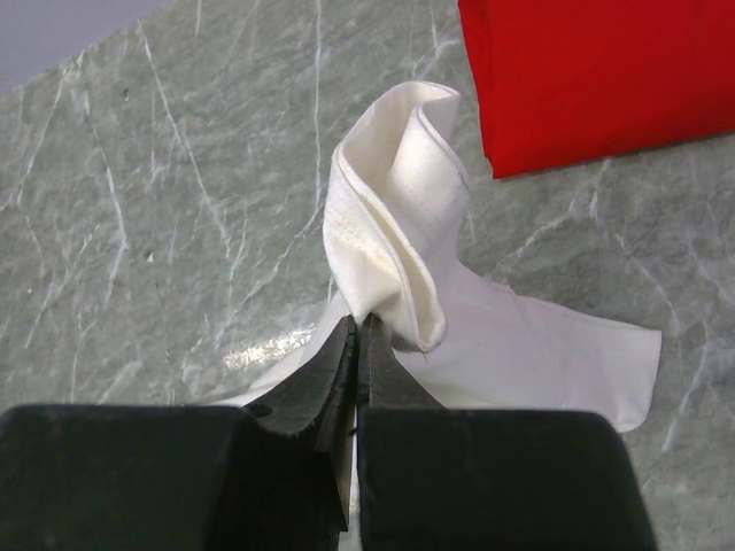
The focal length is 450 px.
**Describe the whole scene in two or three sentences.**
A black gripper reaches in from the bottom of the view and its tips are at a crumpled piece of white fabric. The fabric is on a gray surface with pale, marble-like veins. A folded red cloth sits at the upper right.

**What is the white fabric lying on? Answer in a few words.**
A gray marbled surface

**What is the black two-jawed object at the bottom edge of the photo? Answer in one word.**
Gripper

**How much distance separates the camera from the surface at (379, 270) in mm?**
144 millimetres

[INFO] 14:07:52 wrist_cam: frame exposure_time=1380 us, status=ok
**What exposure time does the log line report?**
The log line reports an exposure time of 1380 us.

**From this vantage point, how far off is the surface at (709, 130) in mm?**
323 millimetres

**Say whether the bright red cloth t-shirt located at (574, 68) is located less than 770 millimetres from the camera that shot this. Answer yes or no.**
yes

